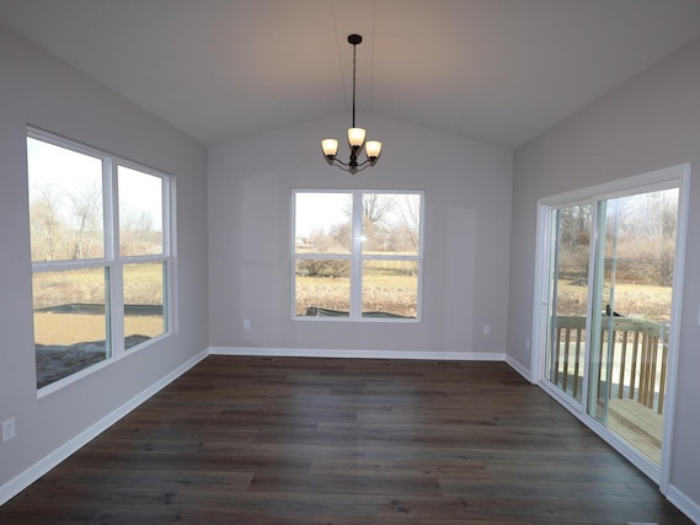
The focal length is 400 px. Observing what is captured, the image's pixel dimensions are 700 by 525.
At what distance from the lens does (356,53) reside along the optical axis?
3298mm

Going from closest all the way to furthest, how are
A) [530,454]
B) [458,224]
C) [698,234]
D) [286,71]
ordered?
[698,234] < [530,454] < [286,71] < [458,224]

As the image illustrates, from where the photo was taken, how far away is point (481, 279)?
16.7ft

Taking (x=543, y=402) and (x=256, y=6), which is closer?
(x=256, y=6)

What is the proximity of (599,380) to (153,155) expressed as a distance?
4428mm

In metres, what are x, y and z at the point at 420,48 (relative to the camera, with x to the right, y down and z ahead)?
(0.54, -1.64, 3.06)

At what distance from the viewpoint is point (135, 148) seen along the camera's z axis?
3549 millimetres

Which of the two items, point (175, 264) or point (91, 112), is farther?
point (175, 264)

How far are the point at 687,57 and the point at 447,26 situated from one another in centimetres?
141

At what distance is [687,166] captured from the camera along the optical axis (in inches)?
89.3

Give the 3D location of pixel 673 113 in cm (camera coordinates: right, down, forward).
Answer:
(194, -89, 238)

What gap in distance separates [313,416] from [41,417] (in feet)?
6.23

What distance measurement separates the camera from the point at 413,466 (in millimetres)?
2695

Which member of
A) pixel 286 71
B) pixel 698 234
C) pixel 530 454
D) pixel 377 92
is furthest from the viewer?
pixel 377 92

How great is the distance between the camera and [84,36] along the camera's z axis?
8.16ft

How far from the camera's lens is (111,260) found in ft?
10.8

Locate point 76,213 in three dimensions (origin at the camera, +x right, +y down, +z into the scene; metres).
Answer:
(-1.99, -0.36, 2.94)

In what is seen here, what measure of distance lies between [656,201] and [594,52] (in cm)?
106

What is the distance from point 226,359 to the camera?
5041 mm

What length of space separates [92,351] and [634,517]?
12.4 ft

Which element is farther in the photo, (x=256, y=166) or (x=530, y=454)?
(x=256, y=166)

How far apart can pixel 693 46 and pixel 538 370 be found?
3159 mm

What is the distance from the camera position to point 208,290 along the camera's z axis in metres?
5.20
